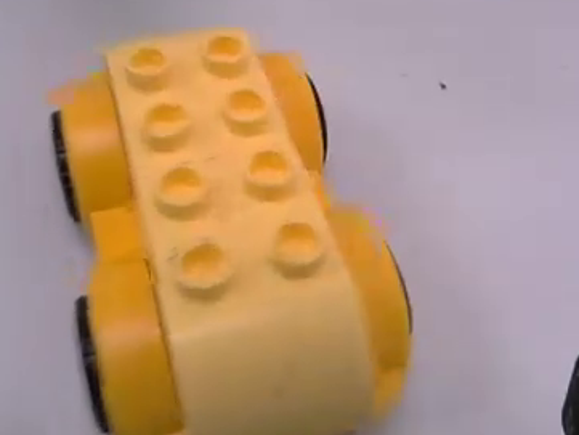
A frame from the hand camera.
Measured from the camera, the closer of the spot at [119, 71] and the spot at [281, 395] is the spot at [281, 395].
The spot at [84, 164] lies at roughly 131 mm from the camera.
The range from the camera to the spot at [95, 321] is 113 mm.
The camera is separated from the spot at [122, 296] by 114 mm.
The spot at [246, 138] appears at a camera distance of 128 mm.
A straight line from the spot at [281, 395] to the spot at [246, 138] would be 50 mm long.
Looking through the camera, the spot at [279, 341] is about 109 mm away.
